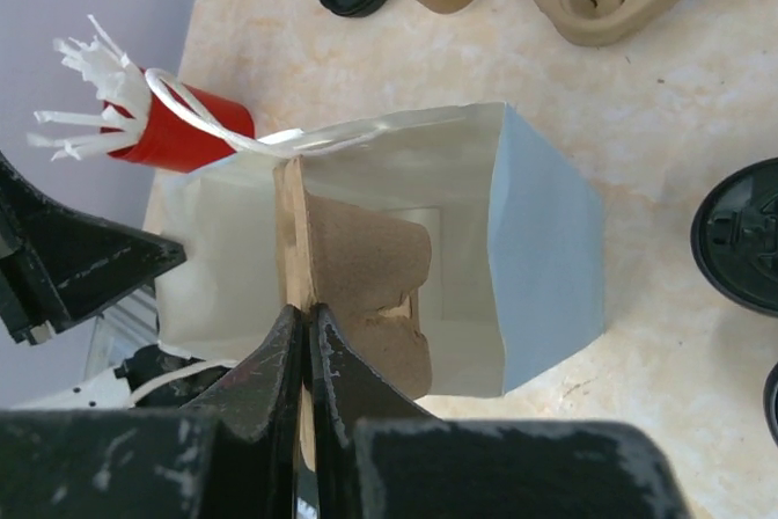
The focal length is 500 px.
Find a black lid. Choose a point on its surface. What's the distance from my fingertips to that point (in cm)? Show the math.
Where the fingertips would meet: pixel (308, 313), depth ≈ 14.9 cm
Black lid: pixel (753, 223), depth ≈ 27.4 cm
Ahead = object depth − fingertip depth = 27.4 − 14.9 = 12.5 cm
Right of the fingertips ≈ 24.2 cm
Down from the fingertips ≈ -3.2 cm
Distance = √(ahead² + right² + down²) = √(12.5² + 24.2² + (-3.2)²) = 27.4 cm
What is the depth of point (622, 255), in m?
0.395
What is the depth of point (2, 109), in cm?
63.2
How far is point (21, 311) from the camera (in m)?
0.244
